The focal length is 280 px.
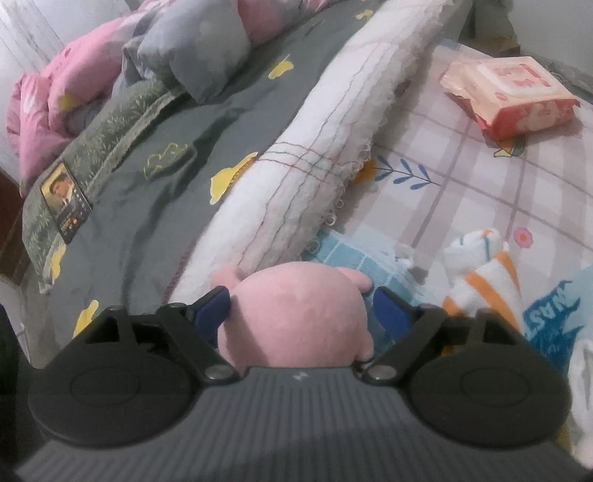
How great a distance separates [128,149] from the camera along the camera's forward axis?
1.283 ft

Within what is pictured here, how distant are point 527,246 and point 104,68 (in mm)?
1001

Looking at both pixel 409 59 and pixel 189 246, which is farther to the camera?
pixel 409 59

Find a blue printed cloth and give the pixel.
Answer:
(552, 326)

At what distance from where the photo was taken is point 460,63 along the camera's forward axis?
0.261 metres

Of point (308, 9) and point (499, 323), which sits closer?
point (499, 323)

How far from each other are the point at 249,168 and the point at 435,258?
0.184 m

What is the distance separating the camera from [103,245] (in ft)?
0.945

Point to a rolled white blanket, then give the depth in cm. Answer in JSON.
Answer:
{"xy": [315, 156], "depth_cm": 23.5}

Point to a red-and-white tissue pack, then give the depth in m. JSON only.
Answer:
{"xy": [512, 93], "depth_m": 0.212}

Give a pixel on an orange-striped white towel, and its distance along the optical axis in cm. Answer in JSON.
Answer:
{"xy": [482, 274], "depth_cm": 10.3}

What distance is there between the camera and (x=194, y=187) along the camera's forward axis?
11.12 inches

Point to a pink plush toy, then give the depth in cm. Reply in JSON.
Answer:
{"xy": [297, 319], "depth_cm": 11.7}

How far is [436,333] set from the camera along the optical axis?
0.242ft

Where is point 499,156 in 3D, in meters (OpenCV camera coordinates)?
(0.214, -0.080, 0.239)

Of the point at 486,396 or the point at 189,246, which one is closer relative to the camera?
the point at 486,396

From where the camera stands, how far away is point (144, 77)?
46.0 cm

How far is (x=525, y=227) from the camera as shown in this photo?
0.197m

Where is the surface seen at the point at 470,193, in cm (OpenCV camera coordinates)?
(16.2, -3.5, 23.2)

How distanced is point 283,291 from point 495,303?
0.095 m

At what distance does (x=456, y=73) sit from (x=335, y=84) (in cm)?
15.6

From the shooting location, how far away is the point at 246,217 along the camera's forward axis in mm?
220
